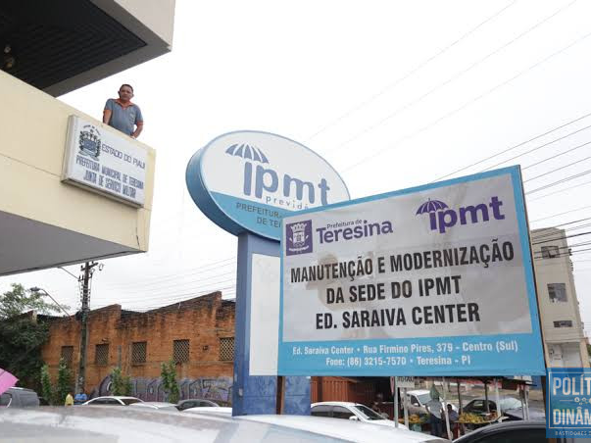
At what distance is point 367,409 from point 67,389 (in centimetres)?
2187

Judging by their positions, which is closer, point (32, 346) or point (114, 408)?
point (114, 408)

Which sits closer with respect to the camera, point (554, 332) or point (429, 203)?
point (429, 203)

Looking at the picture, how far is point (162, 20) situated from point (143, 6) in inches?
16.3

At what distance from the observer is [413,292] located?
4.52 meters

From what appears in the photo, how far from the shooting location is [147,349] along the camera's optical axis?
2776 centimetres

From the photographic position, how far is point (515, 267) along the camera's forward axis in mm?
4069

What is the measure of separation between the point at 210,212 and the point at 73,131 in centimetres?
238

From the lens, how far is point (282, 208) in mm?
9094

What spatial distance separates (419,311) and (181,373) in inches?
905

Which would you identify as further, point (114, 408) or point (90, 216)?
point (90, 216)

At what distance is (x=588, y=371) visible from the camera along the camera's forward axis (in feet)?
14.3

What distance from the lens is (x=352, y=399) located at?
895 inches

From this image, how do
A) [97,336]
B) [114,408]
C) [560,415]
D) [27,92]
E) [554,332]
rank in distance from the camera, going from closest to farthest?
[114,408], [560,415], [27,92], [97,336], [554,332]

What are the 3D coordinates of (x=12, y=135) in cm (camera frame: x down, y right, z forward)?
(-109, -360, 653)

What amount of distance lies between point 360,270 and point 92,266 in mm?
27440

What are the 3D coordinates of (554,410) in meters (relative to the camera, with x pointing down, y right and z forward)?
(1.40, 1.92, 3.80)

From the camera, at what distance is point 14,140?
6.55m

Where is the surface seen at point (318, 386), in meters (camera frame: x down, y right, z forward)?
(7.16, 0.98, 22.25)

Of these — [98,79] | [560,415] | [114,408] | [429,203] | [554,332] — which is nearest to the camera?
[114,408]

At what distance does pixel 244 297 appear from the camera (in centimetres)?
819

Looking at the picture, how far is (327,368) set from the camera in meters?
4.89

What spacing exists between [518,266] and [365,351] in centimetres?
153
